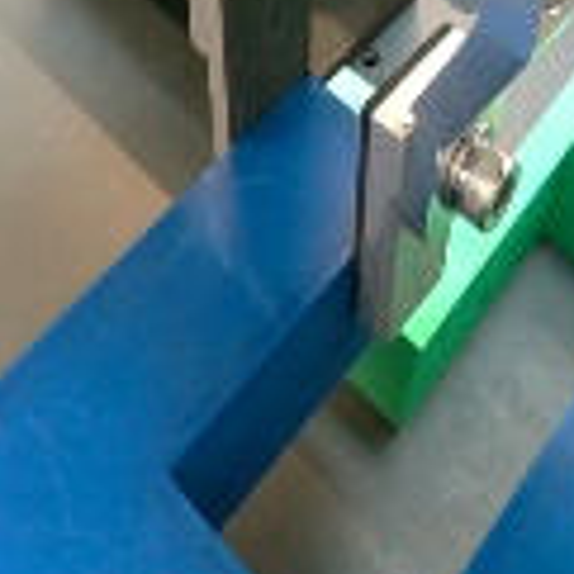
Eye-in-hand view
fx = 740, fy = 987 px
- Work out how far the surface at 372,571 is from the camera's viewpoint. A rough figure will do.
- 18 centimetres
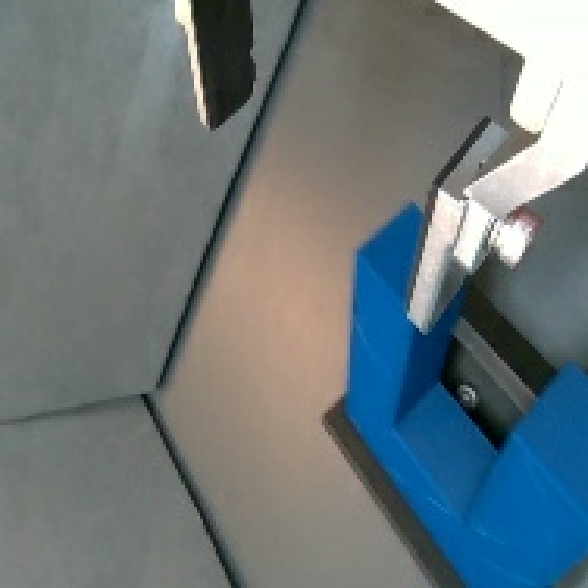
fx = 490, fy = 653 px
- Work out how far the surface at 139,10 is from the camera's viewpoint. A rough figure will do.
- 31 centimetres
